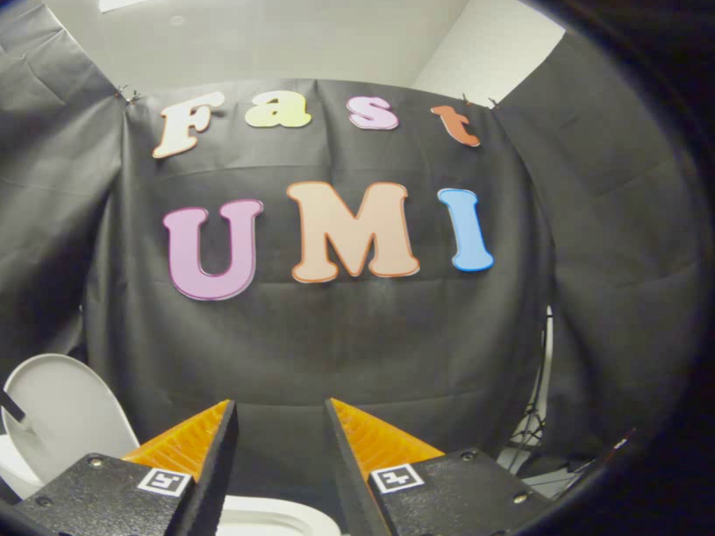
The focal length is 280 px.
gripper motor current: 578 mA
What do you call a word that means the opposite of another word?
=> An antonym.
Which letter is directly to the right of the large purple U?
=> The orange M.
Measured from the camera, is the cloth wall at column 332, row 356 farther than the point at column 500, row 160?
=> No
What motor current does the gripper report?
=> 578 mA
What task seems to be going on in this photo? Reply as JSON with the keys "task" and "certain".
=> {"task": "a gripper with open jaws is near a white toilet-like object, but the exact task isn't clear", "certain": false}
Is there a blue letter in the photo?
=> Yes, there is.
